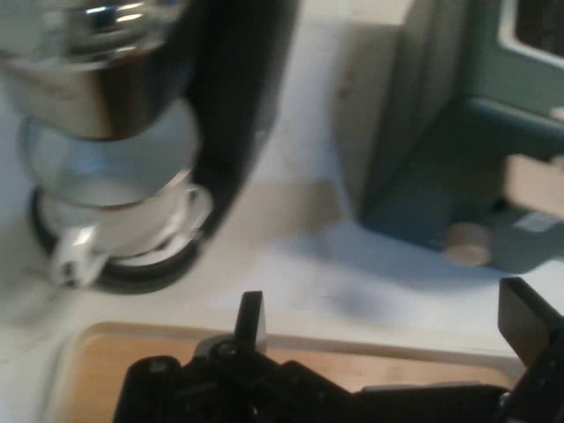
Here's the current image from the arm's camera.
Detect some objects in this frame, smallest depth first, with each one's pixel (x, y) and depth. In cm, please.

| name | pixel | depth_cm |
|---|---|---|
| silver black coffee machine | [144, 122] | 21.2 |
| white cup | [88, 237] | 26.3 |
| wooden tray | [92, 369] | 31.5 |

